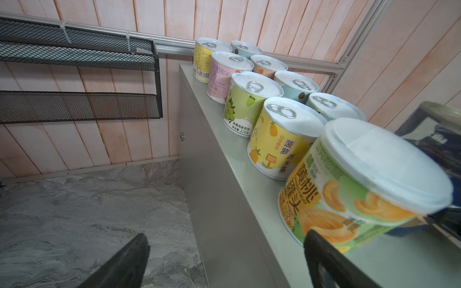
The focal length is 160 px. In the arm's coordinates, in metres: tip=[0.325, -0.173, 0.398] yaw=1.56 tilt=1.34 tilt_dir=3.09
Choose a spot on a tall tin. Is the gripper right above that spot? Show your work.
Tall tin: pixel (207, 45)
Where the gripper would land: below the picture
Gap right in the picture ≈ -0.039 m
Gap up in the picture ≈ 0.315 m
Picture right, in the arm's axes = (cos(yaw), sin(yaw)) = (cos(1.56), sin(1.56)) = (0.011, 1.000)
Picture up, in the arm's axes = (-sin(yaw), cos(yaw)) = (-1.000, 0.011)
Move = gap right × picture right + gap up × picture up = -0.039 × (0.011, 1.000) + 0.315 × (-1.000, 0.011) = (-0.315, -0.036) m
Goal = tip + move = (0.325, -0.173) + (-0.315, -0.036) = (0.010, -0.209) m
Distance to move = √((-0.315)² + (-0.036)²) = 0.317 m
Lined up (within 0.02 m)? 0.317 ≥ 0.02, so no
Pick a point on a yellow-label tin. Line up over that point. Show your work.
Yellow-label tin: pixel (288, 127)
Where the gripper would land: below the picture
Gap right in the picture ≈ 0.058 m
Gap up in the picture ≈ 0.091 m
Picture right, in the arm's axes = (cos(yaw), sin(yaw)) = (cos(1.56), sin(1.56)) = (0.011, 1.000)
Picture up, in the arm's axes = (-sin(yaw), cos(yaw)) = (-1.000, 0.011)
Move = gap right × picture right + gap up × picture up = 0.058 × (0.011, 1.000) + 0.091 × (-1.000, 0.011) = (-0.090, 0.059) m
Goal = tip + move = (0.325, -0.173) + (-0.090, 0.059) = (0.235, -0.114) m
Distance to move = √((-0.090)² + 0.059²) = 0.108 m
Lined up before the move (within 0.02 m)? 0.108 ≥ 0.02, so no
